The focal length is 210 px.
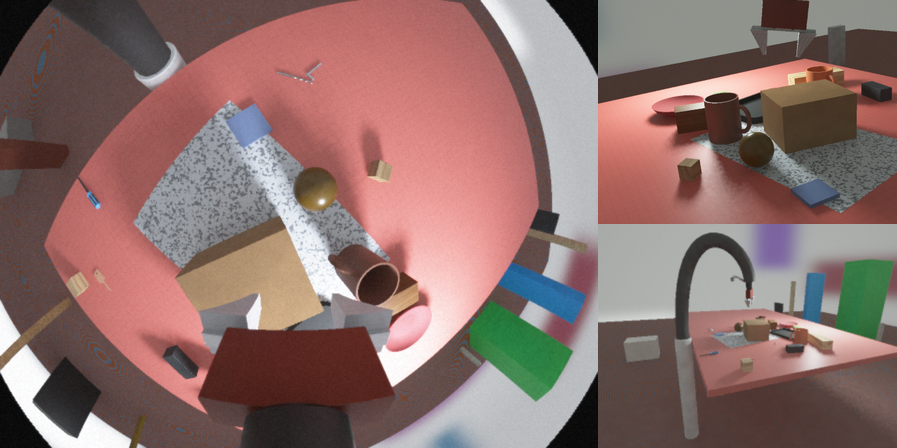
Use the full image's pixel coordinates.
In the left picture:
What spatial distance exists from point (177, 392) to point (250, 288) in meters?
0.51

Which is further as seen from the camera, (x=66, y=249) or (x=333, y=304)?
(x=66, y=249)

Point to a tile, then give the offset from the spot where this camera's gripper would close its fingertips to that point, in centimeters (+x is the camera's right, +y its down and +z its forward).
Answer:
(249, 126), offset (-7.5, -21.5, 13.2)

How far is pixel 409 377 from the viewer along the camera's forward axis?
154.4cm

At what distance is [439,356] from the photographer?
1.58 m

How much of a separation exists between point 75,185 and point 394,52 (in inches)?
29.13

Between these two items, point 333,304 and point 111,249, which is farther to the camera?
point 111,249

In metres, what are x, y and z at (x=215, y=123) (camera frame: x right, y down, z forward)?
(-0.135, -0.163, 0.288)

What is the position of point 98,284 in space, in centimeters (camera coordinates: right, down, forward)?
(-44.6, 13.6, 29.2)

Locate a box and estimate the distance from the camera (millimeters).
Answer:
(253, 273), 244 millimeters

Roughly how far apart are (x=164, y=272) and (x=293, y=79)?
0.41 metres

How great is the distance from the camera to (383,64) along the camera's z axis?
310 mm

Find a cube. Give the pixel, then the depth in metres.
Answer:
(379, 171), 0.319 metres

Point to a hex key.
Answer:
(313, 70)

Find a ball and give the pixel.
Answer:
(315, 188)

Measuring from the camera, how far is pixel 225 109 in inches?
11.27

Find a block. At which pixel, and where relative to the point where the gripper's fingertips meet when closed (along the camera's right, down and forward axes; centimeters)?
(180, 362), offset (-25.1, 23.4, 16.3)

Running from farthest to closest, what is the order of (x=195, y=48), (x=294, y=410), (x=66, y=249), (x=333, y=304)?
(x=195, y=48) > (x=66, y=249) > (x=333, y=304) > (x=294, y=410)

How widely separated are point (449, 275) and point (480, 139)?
1.289 ft

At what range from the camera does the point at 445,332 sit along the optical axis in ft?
1.64

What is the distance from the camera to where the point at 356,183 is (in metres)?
0.35

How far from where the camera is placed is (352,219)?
0.36m

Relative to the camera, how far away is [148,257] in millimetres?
307
